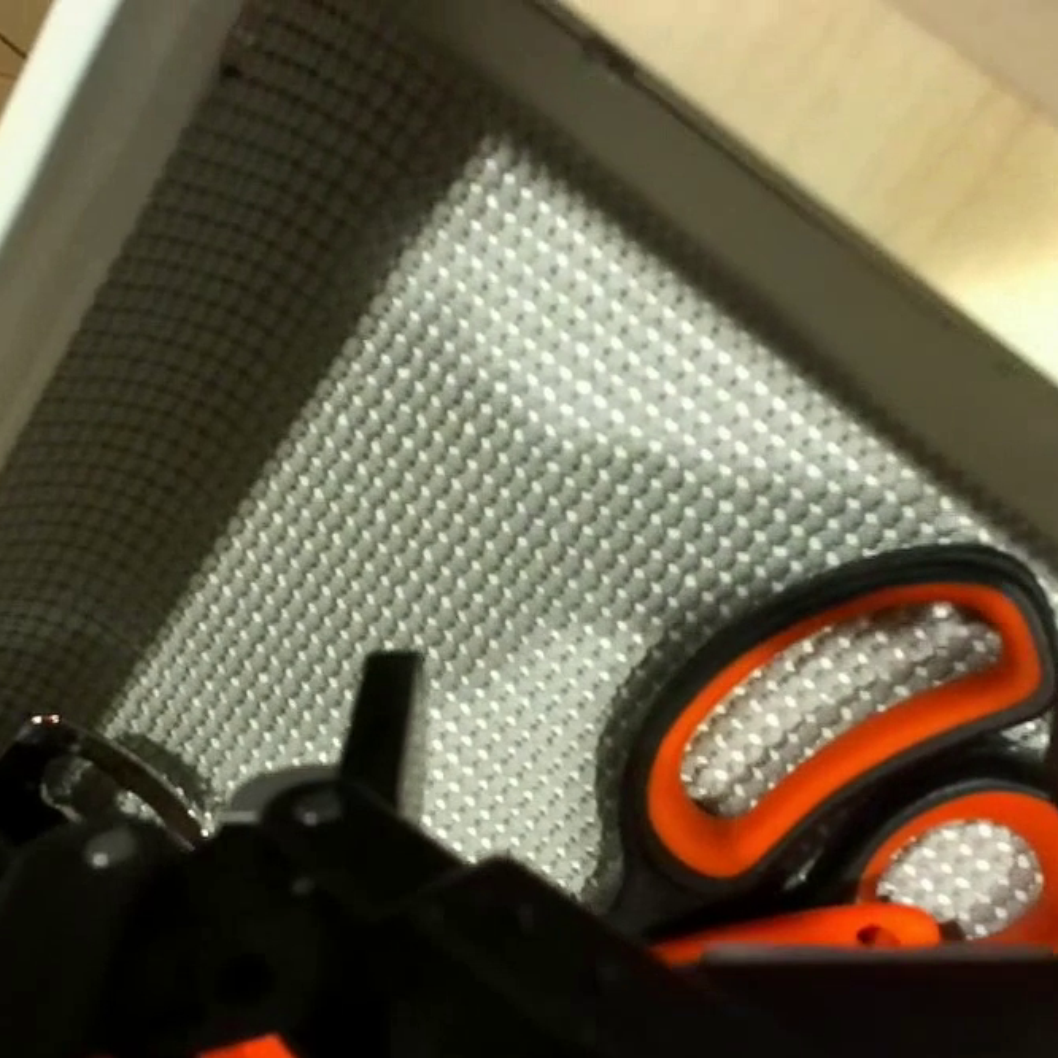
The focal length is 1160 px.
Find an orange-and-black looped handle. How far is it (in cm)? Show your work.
Position in the image: (706, 855)
Opposite edges: (624, 838), (1030, 573)
Span in the image = √((1030 − 624)² + (838 − 573)²) = 485 px
Actual span ≈ 9.0 cm
Distance from the camera = focal length × actual span / span in the image = 1160 × 9.0 / 485 = 21.5 cm
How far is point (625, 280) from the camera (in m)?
0.221
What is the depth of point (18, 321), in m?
0.192
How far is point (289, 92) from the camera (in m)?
0.205
